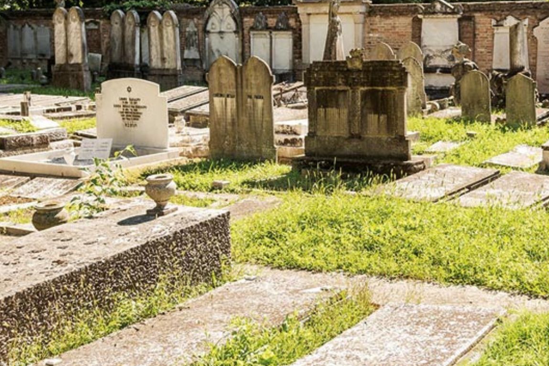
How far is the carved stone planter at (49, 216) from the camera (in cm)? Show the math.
Edges: (31, 222), (66, 211)
Actual size ~ 30.1 cm
Apparent size = sqrt((66 - 31)**2 + (222 - 211)**2) = 37 px
Focal length ~ 820 px
Distance from the camera = focal length * actual size / apparent size = 820 * 30.1 / 37 = 667.1 cm
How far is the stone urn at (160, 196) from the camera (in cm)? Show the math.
Edges: (159, 173), (159, 216)
Actual size ~ 31.2 cm
Apparent size = 216 - 173 = 43 px
Distance from the camera = focal length * actual size / apparent size = 820 * 31.2 / 43 = 595.0 cm
